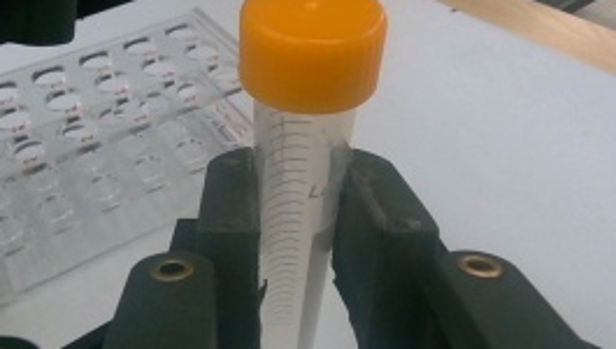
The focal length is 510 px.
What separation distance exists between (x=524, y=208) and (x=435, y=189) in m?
0.045

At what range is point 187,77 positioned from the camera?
23.8 cm

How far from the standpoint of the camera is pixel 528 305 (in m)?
0.067

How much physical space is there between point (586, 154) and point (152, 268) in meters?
0.302

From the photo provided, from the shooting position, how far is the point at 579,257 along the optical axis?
253mm

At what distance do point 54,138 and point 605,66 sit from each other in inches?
15.66

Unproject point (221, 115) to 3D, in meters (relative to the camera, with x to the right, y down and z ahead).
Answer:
(-0.042, -0.029, 0.243)

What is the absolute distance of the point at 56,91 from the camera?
228 mm

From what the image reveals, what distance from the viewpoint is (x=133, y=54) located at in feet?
0.826

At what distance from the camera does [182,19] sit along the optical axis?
0.907 ft

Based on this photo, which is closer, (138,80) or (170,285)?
(170,285)

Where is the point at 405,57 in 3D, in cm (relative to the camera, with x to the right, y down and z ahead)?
(7.0, -8.6, 38.3)

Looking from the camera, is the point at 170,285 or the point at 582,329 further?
the point at 582,329

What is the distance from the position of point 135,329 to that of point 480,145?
28.5cm

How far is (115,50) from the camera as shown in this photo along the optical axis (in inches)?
10.03

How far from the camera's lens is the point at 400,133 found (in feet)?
1.045

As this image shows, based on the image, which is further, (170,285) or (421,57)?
(421,57)
